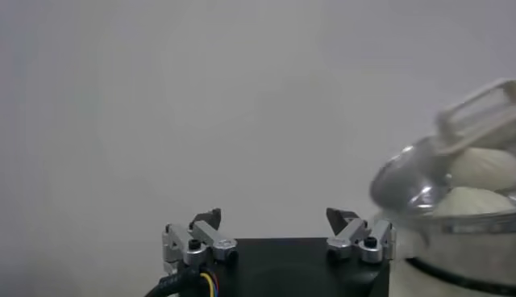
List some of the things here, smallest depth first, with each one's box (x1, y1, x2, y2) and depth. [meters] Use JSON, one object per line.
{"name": "silver metal pot", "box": [370, 80, 516, 286], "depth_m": 0.204}
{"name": "white steamed bun", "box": [433, 187, 516, 216], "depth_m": 0.271}
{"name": "white steamed bun", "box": [449, 148, 516, 190], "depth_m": 0.330}

